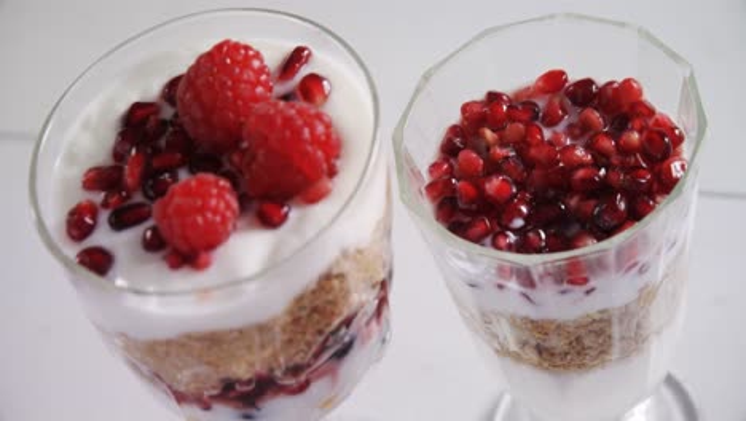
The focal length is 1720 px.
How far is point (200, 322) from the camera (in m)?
0.331
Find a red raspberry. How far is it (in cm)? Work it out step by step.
Location: (222, 93)
Edge pixels: (196, 141), (247, 45)
Size in the image = √((247 - 196)² + (141 - 45)²) = 109 px
True size ≈ 2.2 cm
Distance from the camera = focal length × true size / size in the image = 1720 × 2.2 / 109 = 34.7 cm
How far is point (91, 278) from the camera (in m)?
0.333
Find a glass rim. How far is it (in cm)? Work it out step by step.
Location: (230, 283)
Edge pixels: (42, 235), (370, 75)
Size in the image = √((370 - 42)² + (235 - 75)²) = 365 px
True size ≈ 7.3 cm
Distance from the camera = focal length × true size / size in the image = 1720 × 7.3 / 365 = 34.4 cm
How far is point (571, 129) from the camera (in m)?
0.376
